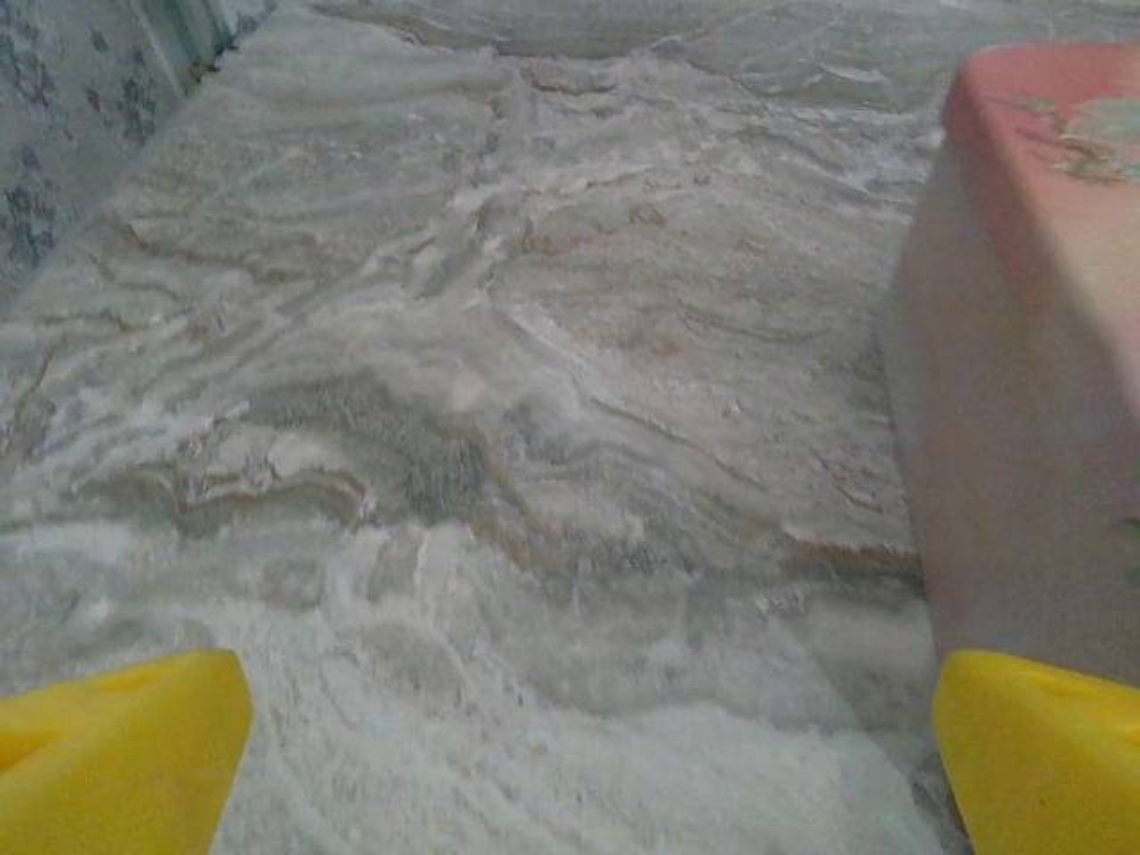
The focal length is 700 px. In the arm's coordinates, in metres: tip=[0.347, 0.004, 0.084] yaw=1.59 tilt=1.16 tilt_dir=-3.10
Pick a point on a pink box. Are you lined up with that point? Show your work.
Pink box: pixel (1010, 319)
Spot straight below the gripper: (602, 814)
Error right in the picture ~ 0.083 m
Error up in the picture ~ 0.070 m
Picture right, in the arm's axes = (cos(yaw), sin(yaw)) = (cos(1.59), sin(1.59)) = (-0.019, 1.000)
Picture up, in the arm's axes = (-sin(yaw), cos(yaw)) = (-1.000, -0.019)
Move = error right * picture right + error up * picture up = 0.083 * (-0.019, 1.000) + 0.070 * (-1.000, -0.019) = (-0.072, 0.082) m
Goal = tip + move = (0.347, 0.004) + (-0.072, 0.082) = (0.275, 0.086) m
Distance to move = sqrt((-0.072)**2 + 0.082**2) = 0.109 m
Lined up (within 0.02 m)? 0.109 >= 0.02, so no
